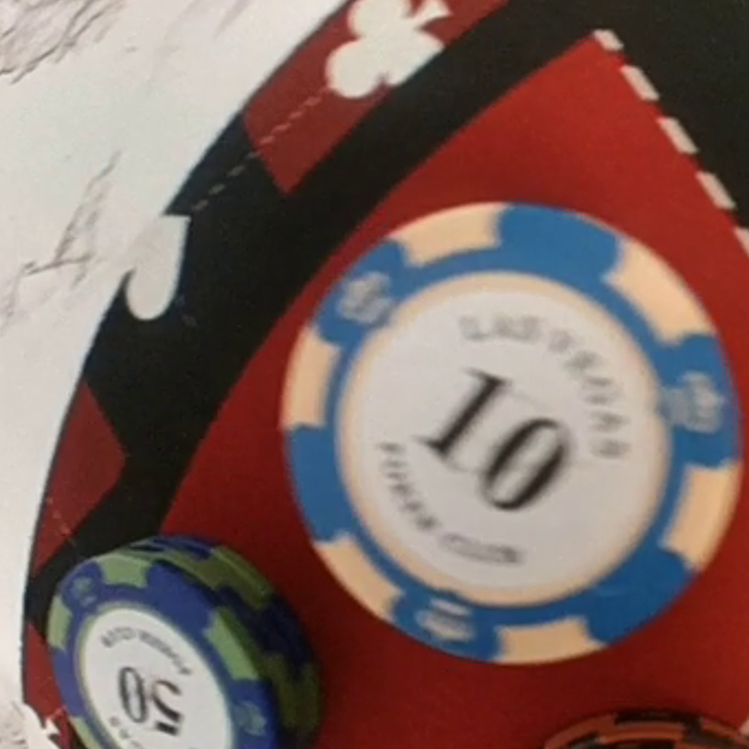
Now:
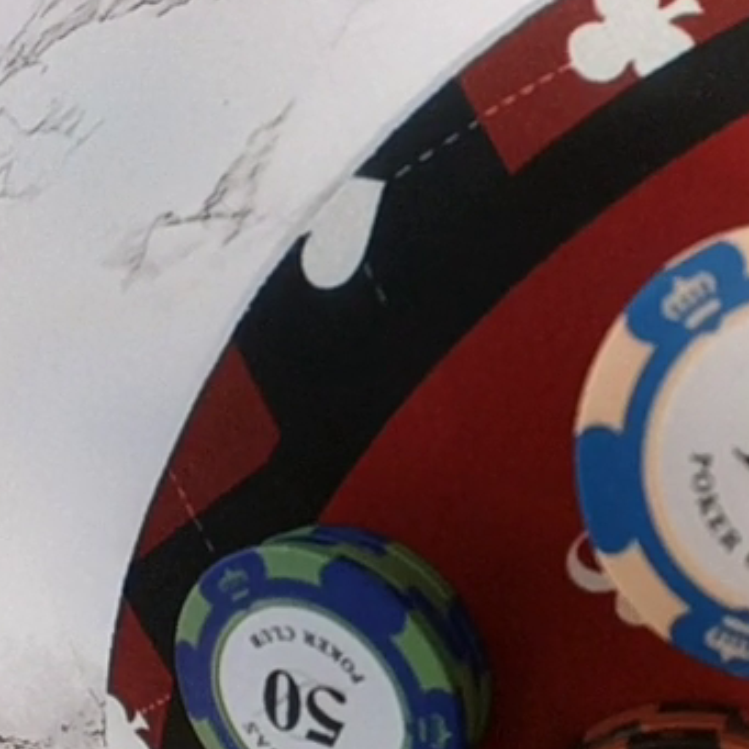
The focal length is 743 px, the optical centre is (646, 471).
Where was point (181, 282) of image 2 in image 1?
[43, 324]
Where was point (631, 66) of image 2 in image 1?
[385, 78]
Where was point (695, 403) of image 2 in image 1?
[378, 395]
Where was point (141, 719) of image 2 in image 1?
[51, 725]
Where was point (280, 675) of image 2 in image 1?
[127, 672]
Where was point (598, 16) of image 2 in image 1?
[354, 35]
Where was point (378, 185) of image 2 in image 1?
[184, 220]
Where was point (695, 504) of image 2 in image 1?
[389, 491]
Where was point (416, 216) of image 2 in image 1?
[213, 245]
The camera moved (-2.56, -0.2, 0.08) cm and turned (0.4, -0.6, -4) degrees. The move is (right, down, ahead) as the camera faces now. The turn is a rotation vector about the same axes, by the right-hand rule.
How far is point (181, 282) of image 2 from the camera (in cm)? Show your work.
In image 1: (43, 324)
Lens distortion: too large to triangulate
Depth by eye ~ 8.8 cm
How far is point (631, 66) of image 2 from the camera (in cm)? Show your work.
In image 1: (385, 78)
Lens distortion: too large to triangulate
Depth by eye ~ 7.7 cm
